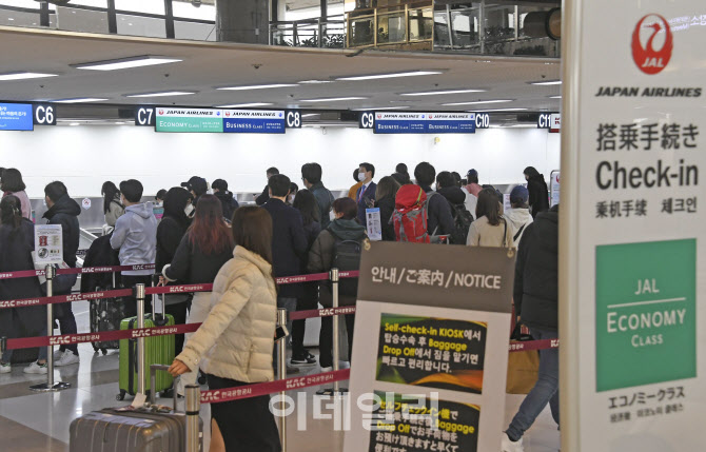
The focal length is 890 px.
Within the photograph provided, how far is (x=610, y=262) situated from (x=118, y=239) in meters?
7.93

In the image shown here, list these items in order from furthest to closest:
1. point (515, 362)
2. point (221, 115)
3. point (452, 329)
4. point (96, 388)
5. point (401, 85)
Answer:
point (221, 115), point (401, 85), point (96, 388), point (515, 362), point (452, 329)

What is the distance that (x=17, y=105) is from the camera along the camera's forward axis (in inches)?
658

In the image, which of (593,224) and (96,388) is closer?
(593,224)

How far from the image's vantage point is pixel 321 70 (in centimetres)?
1246

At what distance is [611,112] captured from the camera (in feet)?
6.83

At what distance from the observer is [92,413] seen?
15.1 feet

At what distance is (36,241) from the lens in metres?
9.09

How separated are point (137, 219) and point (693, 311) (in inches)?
309

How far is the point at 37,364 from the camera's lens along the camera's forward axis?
30.5ft

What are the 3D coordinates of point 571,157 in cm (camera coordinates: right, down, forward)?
(51, -16, 206)

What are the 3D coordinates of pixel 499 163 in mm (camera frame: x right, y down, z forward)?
(5085, -2151, 30750)

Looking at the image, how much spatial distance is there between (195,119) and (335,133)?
847cm

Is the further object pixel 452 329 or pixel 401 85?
pixel 401 85

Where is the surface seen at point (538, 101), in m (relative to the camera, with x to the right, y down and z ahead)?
(4.46, -2.98, 21.31)

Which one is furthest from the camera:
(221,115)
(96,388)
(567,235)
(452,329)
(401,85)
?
(221,115)

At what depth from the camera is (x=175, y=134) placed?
2392 centimetres

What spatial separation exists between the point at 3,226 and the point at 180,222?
71.3 inches

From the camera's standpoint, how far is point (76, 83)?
13883 millimetres

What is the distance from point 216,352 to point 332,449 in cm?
169

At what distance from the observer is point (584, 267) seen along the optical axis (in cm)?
208

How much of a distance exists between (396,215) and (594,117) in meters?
7.44

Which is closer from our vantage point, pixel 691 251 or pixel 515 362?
pixel 691 251
